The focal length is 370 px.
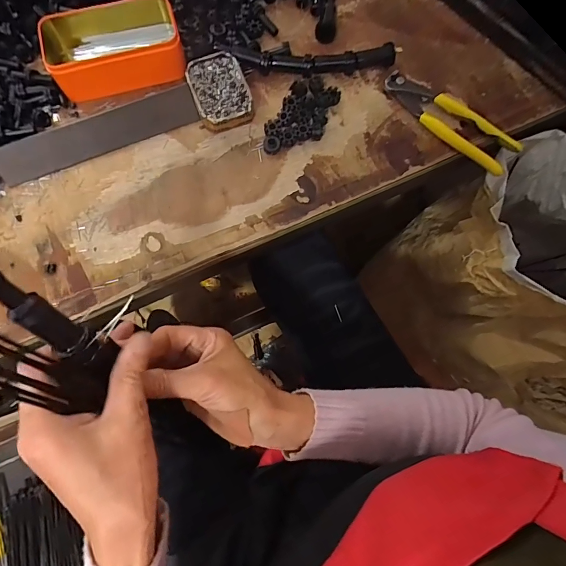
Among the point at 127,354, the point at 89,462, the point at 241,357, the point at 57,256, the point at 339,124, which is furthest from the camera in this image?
the point at 339,124

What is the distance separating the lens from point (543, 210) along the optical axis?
0.48 m

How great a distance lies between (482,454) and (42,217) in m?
0.45

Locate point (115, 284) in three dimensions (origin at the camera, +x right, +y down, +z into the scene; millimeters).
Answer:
(-169, 2, 376)

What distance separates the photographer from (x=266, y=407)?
282mm

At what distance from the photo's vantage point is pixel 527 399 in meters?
0.52

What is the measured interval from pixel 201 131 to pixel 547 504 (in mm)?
430

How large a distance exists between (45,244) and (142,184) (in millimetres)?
117

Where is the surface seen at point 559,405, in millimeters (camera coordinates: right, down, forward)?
(363, 161, 488)

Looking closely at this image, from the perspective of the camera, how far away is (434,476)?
0.800 ft

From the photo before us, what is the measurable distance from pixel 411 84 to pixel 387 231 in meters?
0.59

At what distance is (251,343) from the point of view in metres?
1.06

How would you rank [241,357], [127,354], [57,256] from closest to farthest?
[127,354]
[241,357]
[57,256]

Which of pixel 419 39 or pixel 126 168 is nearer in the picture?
pixel 126 168

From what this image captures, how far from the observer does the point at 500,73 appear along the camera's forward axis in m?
0.43

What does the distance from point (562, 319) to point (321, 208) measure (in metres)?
0.28

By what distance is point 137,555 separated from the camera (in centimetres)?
22.0

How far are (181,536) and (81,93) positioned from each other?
1.646 ft

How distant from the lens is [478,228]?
1.557 ft

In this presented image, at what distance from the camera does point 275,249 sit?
0.45 m

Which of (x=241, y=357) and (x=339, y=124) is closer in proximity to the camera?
(x=241, y=357)

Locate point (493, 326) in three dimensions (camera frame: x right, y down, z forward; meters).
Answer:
(0.278, 0.058, 0.491)

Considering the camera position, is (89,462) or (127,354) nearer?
(89,462)
